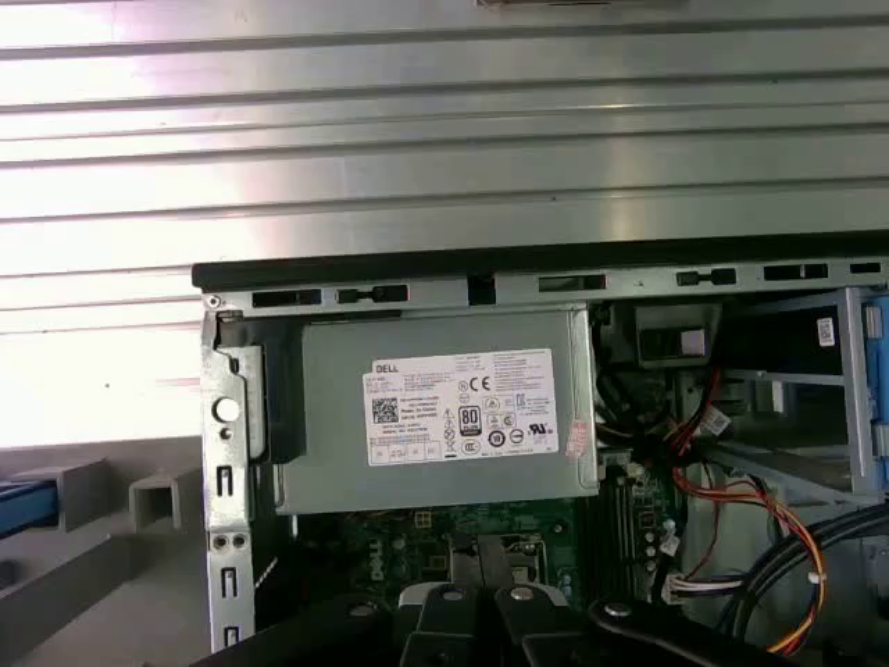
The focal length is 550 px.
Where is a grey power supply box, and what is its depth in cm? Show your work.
Location: (454, 409)
Opposite edges: (304, 417), (592, 398)
Span in the image = √((592 − 304)² + (417 − 398)²) = 289 px
Physical span ≈ 11.7 cm
Distance from the camera = focal length × physical span / span in the image = 550 × 11.7 / 289 = 22.3 cm
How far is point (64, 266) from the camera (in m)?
0.378
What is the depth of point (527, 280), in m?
0.216
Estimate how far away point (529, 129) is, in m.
0.388
